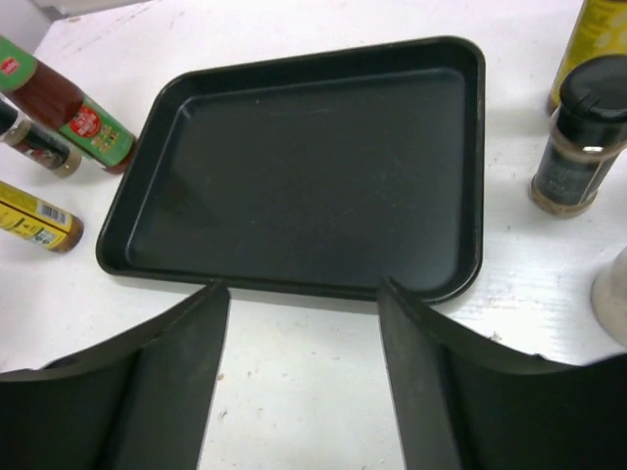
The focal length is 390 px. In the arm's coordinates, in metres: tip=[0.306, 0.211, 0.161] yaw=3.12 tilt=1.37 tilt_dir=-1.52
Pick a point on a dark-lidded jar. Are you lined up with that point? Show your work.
Dark-lidded jar: at (586, 142)
Going straight down, the gripper lands at: (375, 355)
Gap right in the image: about 0.135 m
Gap up in the image: about 0.083 m
Image right, in the arm's axes = (cos(yaw), sin(yaw)) = (cos(3.12), sin(3.12)) = (-1.000, 0.022)
Image up, in the arm's axes = (-sin(yaw), cos(yaw)) = (-0.022, -1.000)
Move = gap right * image right + gap up * image up = 0.135 * (-1.000, 0.022) + 0.083 * (-0.022, -1.000) = (-0.137, -0.080) m
New position = tip + move = (0.306, 0.211) + (-0.137, -0.080) = (0.169, 0.131) m
Length of the move = sqrt((-0.137)^2 + (-0.080)^2) = 0.159 m
Lined up (within 0.02 m)? 0.159 >= 0.02, so no
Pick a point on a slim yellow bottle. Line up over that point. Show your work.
Slim yellow bottle: at (26, 215)
Going straight down, the gripper lands at: (375, 355)
Gap right in the image: about -0.309 m
Gap up in the image: about 0.139 m
Image right, in the arm's axes = (cos(yaw), sin(yaw)) = (cos(3.12), sin(3.12)) = (-1.000, 0.022)
Image up, in the arm's axes = (-sin(yaw), cos(yaw)) = (-0.022, -1.000)
Move = gap right * image right + gap up * image up = -0.309 * (-1.000, 0.022) + 0.139 * (-0.022, -1.000) = (0.306, -0.146) m
New position = tip + move = (0.306, 0.211) + (0.306, -0.146) = (0.612, 0.065) m
Length of the move = sqrt(0.306^2 + (-0.146)^2) = 0.339 m
Lined up before the move (within 0.02 m)? 0.339 >= 0.02, so no
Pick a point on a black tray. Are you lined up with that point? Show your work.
Black tray: at (323, 173)
Going straight down, the gripper lands at: (375, 355)
Gap right in the image: about -0.031 m
Gap up in the image: about 0.158 m
Image right, in the arm's axes = (cos(yaw), sin(yaw)) = (cos(3.12), sin(3.12)) = (-1.000, 0.022)
Image up, in the arm's axes = (-sin(yaw), cos(yaw)) = (-0.022, -1.000)
Move = gap right * image right + gap up * image up = -0.031 * (-1.000, 0.022) + 0.158 * (-0.022, -1.000) = (0.028, -0.159) m
New position = tip + move = (0.306, 0.211) + (0.028, -0.159) = (0.334, 0.052) m
Length of the move = sqrt(0.028^2 + (-0.159)^2) = 0.161 m
Lined up (within 0.02 m)? 0.161 >= 0.02, so no
